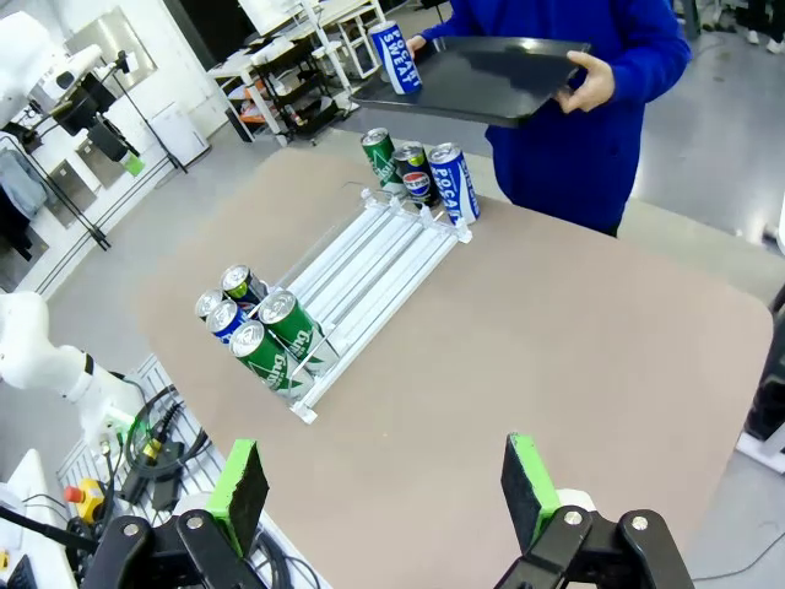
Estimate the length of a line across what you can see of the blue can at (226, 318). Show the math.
Actual span ≈ 5.1 cm
Opposite edges: (213, 334), (238, 305)
Apparent span = sqrt((238 - 213)^2 + (334 - 305)^2) = 38 px
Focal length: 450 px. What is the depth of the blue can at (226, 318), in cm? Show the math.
Depth = focal length * actual span / apparent span = 450 * 5.1 / 38 = 60.4 cm
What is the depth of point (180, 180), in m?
3.656
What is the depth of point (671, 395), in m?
0.435
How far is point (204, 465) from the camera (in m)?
0.785
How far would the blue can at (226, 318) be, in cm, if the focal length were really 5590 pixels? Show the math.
Depth = focal length * actual span / apparent span = 5590 * 5.1 / 38 = 750.2 cm
